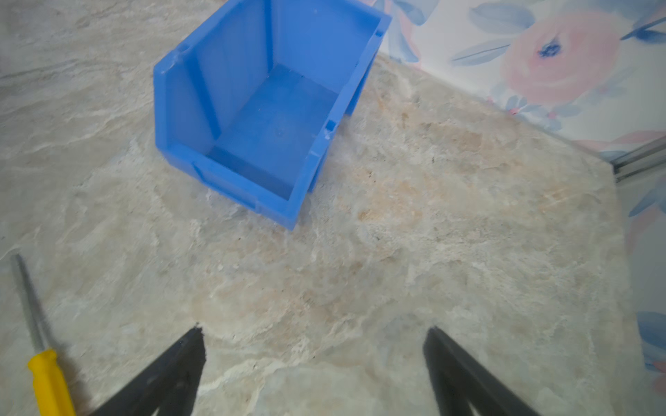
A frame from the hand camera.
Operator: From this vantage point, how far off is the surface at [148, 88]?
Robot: Approx. 31.8 centimeters
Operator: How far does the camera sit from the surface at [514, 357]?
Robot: Approx. 26.2 centimeters
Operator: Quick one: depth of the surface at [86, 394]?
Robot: Approx. 19.7 centimeters
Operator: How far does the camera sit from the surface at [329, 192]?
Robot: Approx. 30.1 centimeters
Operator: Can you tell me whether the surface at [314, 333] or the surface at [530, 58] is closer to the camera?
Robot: The surface at [314, 333]
